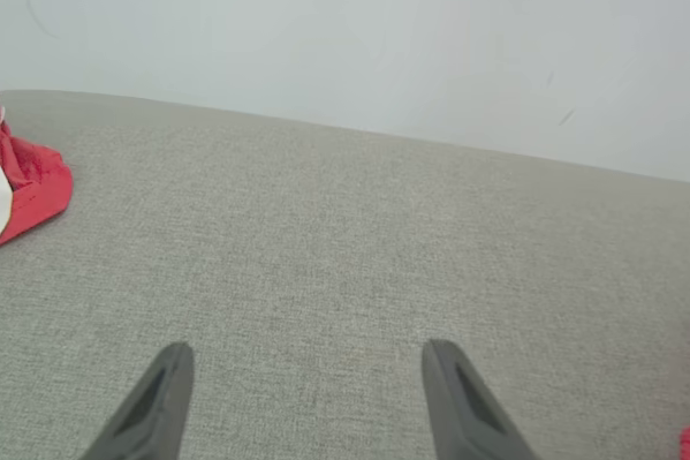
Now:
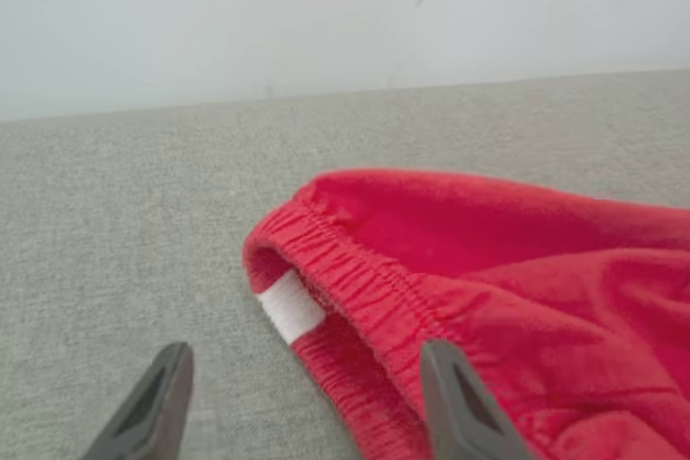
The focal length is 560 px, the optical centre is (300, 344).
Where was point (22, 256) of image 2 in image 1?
[334, 157]
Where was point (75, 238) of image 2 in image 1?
[359, 157]
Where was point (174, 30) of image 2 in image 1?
[396, 105]
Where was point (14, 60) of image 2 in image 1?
[293, 103]
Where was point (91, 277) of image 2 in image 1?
[368, 169]
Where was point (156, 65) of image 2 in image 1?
[377, 124]
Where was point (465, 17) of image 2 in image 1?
[594, 133]
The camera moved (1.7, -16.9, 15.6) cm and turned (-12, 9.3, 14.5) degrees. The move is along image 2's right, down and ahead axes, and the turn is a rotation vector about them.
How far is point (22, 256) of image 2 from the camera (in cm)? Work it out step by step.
Same point in image 1: (334, 157)
Lens distortion: small
With the camera's turn undone = (334, 157) rotated by (12, -9.3, -14.5) degrees = (173, 22)
Shift in y = 22 - 256 = -234 px
Pixels from centre = 22 - 344 = -322 px
Depth = (focal length * move down - pixels from centre * move ahead) / shift = (560 * (-16.9) - (-322) * 15.6) / (-234) = (-9464 - (-5023.2)) / (-234) = -4440.8 / (-234) = 19.0 cm
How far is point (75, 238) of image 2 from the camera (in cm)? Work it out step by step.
Same point in image 1: (359, 157)
Lens distortion: small
With the camera's turn undone = (359, 157) rotated by (12, -9.3, -14.5) degrees = (200, 17)
Shift in y = 17 - 238 = -221 px
Pixels from centre = 17 - 344 = -327 px
Depth = (focal length * move down - pixels from centre * move ahead) / shift = (560 * (-16.9) - (-327) * 15.6) / (-221) = (-9464 - (-5101.2)) / (-221) = -4362.8 / (-221) = 19.7 cm
